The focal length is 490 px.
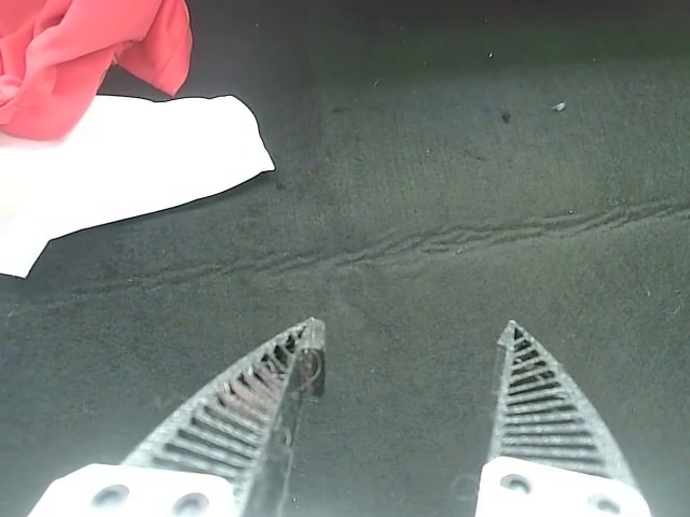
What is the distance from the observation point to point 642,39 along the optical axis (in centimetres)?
41.5

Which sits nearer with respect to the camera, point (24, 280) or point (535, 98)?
point (24, 280)

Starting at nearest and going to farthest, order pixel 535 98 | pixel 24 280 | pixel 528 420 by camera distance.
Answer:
pixel 528 420 → pixel 24 280 → pixel 535 98

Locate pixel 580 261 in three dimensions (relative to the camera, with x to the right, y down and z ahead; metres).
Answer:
(0.172, 0.007, 0.351)

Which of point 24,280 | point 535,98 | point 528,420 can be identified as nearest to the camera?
point 528,420

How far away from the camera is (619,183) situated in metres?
0.372

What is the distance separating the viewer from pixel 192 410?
95mm

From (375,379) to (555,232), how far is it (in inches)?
6.67

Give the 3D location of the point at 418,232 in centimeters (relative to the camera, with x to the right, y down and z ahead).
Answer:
(5.6, -1.4, 34.7)

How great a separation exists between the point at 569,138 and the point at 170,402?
342mm

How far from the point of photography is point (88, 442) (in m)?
0.289

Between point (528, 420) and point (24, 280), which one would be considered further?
point (24, 280)

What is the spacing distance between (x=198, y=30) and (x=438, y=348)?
0.973 ft

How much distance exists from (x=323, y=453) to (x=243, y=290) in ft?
0.375

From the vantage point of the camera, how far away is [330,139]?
1.185 ft

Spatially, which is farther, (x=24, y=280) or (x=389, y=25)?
(x=389, y=25)

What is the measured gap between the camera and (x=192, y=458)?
85 millimetres

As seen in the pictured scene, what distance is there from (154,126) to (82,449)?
0.215 metres

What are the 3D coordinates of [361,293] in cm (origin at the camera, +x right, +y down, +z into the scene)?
(1.5, 2.9, 33.0)

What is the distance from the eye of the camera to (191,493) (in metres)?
0.074

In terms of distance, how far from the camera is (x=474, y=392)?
319 mm

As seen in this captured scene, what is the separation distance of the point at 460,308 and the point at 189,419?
0.266 meters

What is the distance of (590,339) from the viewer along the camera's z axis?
335 millimetres
